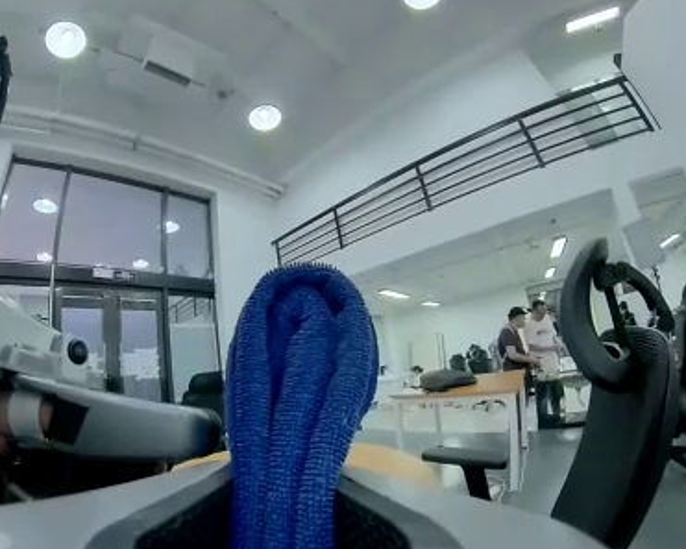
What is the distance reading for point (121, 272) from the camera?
10.925 feet

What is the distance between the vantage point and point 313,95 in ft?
14.759

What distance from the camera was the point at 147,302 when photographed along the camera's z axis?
3.585 metres

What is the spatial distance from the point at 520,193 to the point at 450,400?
265.9 cm

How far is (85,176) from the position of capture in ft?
10.635

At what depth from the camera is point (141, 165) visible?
12.366 feet

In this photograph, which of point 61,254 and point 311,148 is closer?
point 61,254

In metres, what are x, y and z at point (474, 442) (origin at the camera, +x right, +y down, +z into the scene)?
(1.543, 1.785, 2.711)

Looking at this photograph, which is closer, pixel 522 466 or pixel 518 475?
pixel 518 475

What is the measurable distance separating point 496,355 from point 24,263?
6296mm

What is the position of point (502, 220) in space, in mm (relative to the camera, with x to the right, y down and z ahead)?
(1915, -673, 3296)

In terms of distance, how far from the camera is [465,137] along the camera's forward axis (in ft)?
12.293

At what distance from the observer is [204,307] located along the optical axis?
4409 mm

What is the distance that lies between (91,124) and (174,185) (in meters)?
1.759

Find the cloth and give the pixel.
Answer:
(291, 470)

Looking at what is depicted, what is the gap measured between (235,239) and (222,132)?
80.69 inches

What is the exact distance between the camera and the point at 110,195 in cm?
353.0

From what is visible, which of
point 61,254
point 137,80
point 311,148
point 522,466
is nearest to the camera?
point 522,466
